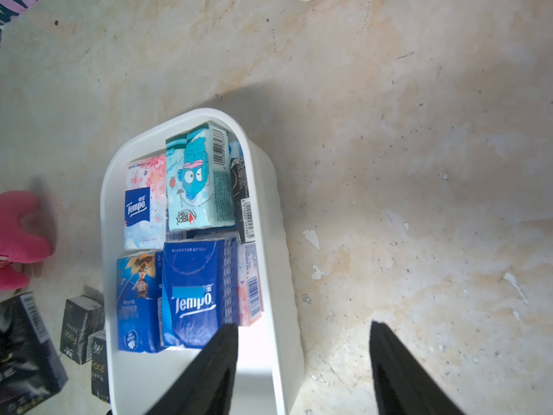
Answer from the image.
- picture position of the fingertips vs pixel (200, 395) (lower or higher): higher
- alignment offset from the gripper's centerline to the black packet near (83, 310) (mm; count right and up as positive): (-256, -145)
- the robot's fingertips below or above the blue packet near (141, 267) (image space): below
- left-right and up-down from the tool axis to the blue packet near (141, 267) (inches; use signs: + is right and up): (-4.9, -1.5)
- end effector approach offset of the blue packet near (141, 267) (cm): 8.5
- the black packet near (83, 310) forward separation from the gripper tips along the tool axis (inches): 5.3
